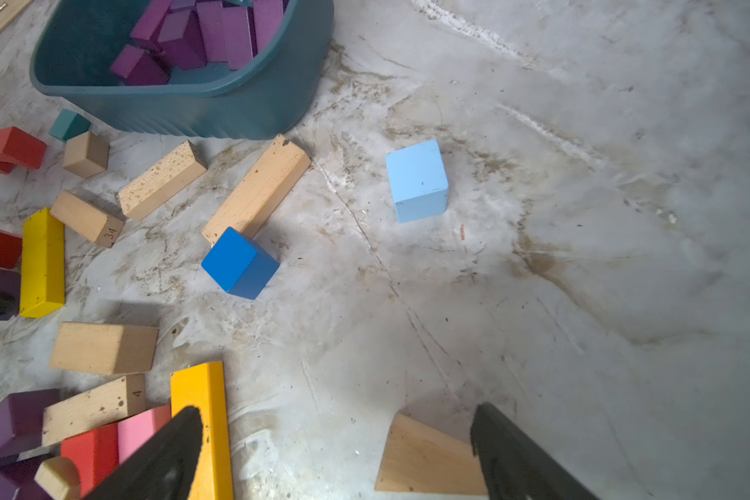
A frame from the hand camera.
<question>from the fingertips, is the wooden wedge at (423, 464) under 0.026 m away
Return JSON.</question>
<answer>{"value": false}</answer>
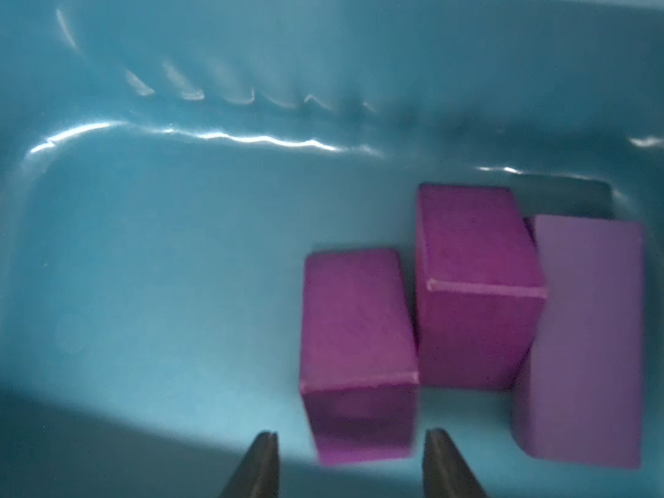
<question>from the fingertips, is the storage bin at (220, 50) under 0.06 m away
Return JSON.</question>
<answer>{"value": false}</answer>
